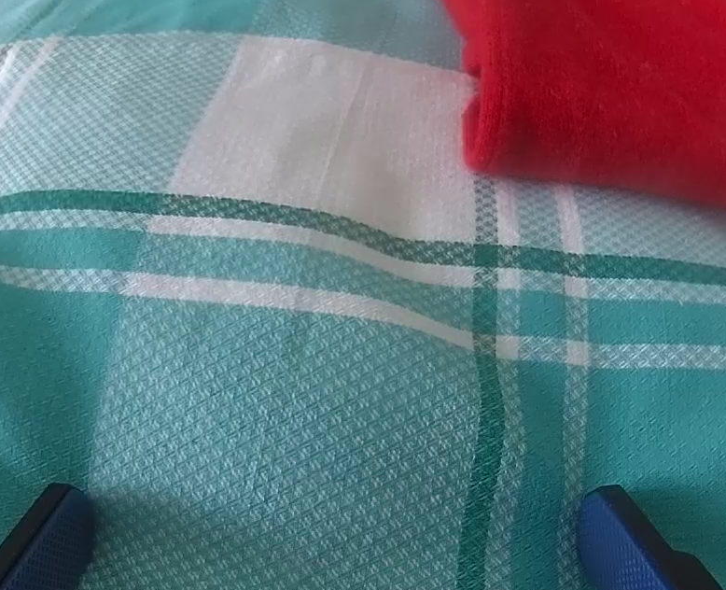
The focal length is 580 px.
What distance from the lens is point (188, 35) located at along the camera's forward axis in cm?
16.9

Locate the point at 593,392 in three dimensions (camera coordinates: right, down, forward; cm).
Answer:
(4.5, 1.8, 10.4)

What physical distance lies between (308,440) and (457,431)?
26 millimetres

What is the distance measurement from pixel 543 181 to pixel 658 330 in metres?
0.05

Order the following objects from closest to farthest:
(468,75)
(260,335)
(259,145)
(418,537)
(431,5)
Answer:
(418,537) → (260,335) → (259,145) → (468,75) → (431,5)

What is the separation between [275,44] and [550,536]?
15.5 cm

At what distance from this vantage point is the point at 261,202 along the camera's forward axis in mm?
129

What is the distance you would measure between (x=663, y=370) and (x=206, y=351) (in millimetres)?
91

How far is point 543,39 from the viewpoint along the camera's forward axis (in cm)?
14.1

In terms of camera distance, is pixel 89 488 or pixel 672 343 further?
pixel 672 343

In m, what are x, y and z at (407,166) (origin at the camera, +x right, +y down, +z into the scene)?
(0.011, -0.032, 0.141)

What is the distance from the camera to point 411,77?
0.17m

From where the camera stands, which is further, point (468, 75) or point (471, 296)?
point (468, 75)

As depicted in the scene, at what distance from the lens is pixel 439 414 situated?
99mm

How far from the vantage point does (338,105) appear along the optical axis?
0.15 metres

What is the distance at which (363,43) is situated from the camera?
6.77 inches

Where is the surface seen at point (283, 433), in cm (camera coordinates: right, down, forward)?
(-1.3, 2.3, 9.5)

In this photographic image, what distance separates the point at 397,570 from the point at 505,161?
97mm

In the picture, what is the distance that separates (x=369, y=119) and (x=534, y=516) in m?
0.11

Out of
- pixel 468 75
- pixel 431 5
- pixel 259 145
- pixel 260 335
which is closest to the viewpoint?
pixel 260 335

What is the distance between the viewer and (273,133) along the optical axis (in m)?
0.14

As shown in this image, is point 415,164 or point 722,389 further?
point 415,164

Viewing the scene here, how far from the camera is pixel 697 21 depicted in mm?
164
